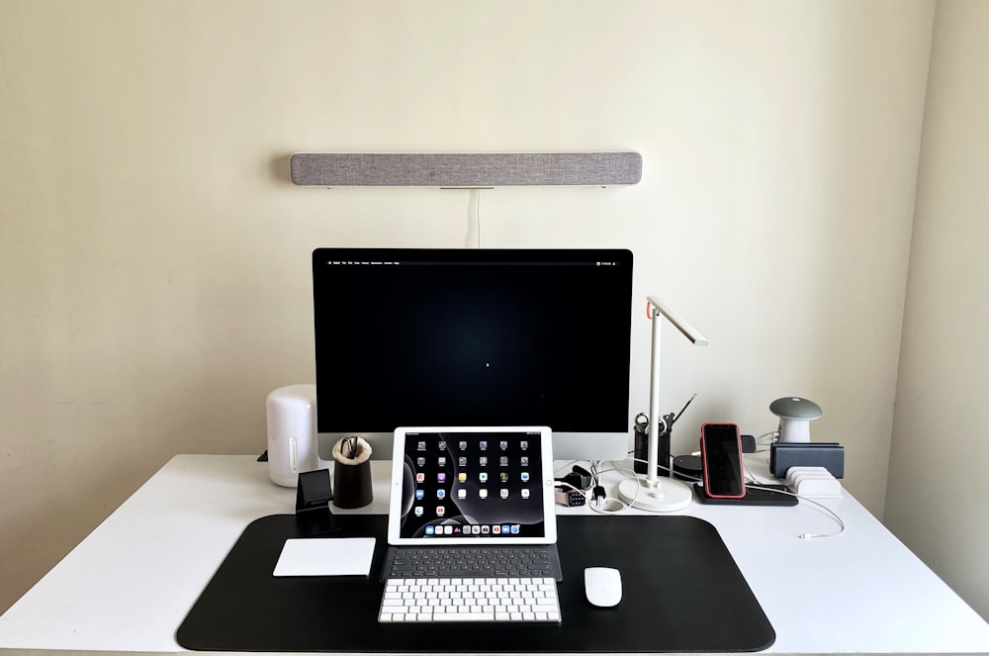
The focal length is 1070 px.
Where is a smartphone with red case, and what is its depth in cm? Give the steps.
Position in the image: (722, 460)
Edge pixels: (718, 423), (726, 498)
Size in the image = √((726 - 718)² + (498 - 423)²) = 75 px
True size ≈ 14.8 cm
Distance = focal length · true size / size in the image = 1070 · 14.8 / 75 = 211.1 cm
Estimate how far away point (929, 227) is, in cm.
229.1
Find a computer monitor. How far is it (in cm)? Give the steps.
Position in the image: (473, 343)
Edge pixels: (315, 337), (627, 349)
Size in the image = √((627 - 315)² + (349 - 337)²) = 312 px
True size ≈ 58.5 cm
Distance = focal length · true size / size in the image = 1070 · 58.5 / 312 = 200.6 cm
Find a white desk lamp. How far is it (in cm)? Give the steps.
Position in the image: (652, 482)
Edge pixels: (654, 510), (666, 306)
Size in the image = √((666 - 654)² + (510 - 306)²) = 204 px
True size ≈ 39.8 cm
Distance = focal length · true size / size in the image = 1070 · 39.8 / 204 = 208.8 cm
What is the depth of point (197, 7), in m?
2.290
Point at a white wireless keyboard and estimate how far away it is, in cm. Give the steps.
Position in the image: (471, 600)
Edge pixels: (382, 602), (558, 600)
Size in the image = √((558 - 382)² + (602 - 600)²) = 176 px
True size ≈ 28.4 cm
Distance = focal length · true size / size in the image = 1070 · 28.4 / 176 = 172.7 cm
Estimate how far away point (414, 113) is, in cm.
232.8
